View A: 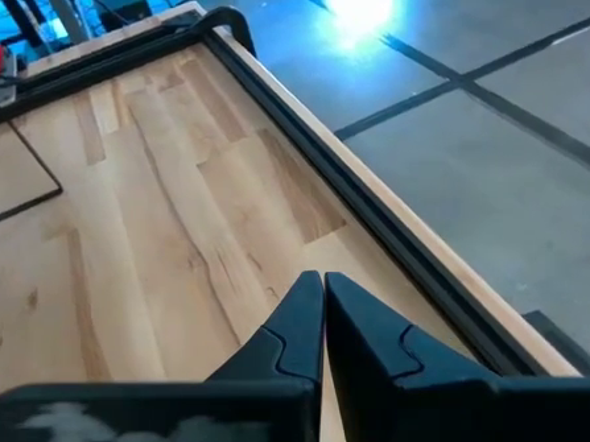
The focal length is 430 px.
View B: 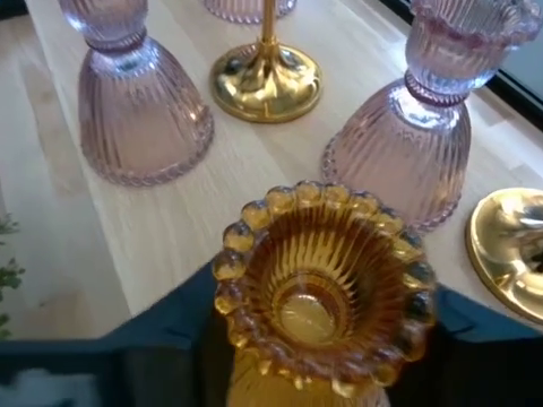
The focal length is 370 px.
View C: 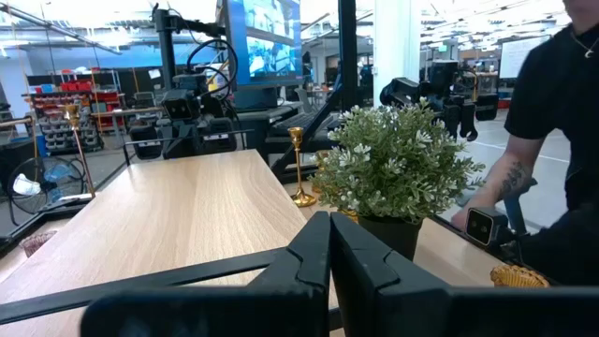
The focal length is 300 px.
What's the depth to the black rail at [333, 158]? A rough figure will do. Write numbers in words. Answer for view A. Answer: Forty-one centimetres
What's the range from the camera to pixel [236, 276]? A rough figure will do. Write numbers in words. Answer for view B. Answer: Seven centimetres
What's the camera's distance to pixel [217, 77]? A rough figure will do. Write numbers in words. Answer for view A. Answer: Fifty-nine centimetres
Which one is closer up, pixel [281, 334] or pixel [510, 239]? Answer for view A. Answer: Pixel [281, 334]
